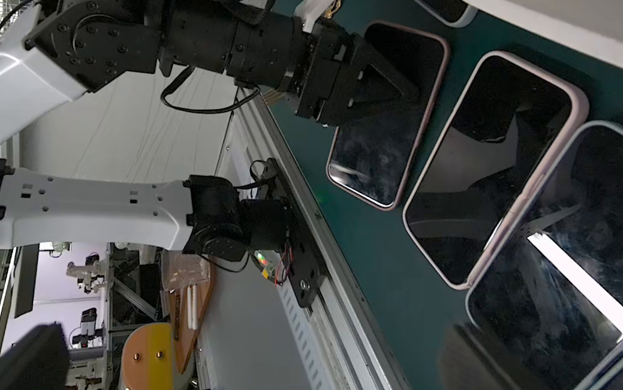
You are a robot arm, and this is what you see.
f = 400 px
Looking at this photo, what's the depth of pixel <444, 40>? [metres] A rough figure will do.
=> 0.34 metres
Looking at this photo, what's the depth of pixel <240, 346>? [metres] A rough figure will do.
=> 0.69 metres
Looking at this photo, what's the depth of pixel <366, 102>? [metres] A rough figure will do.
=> 0.33 metres
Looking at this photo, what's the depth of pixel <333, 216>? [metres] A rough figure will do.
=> 0.47 metres
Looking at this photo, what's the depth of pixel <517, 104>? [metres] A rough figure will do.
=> 0.29 metres
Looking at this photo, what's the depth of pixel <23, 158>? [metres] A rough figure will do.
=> 0.67 metres
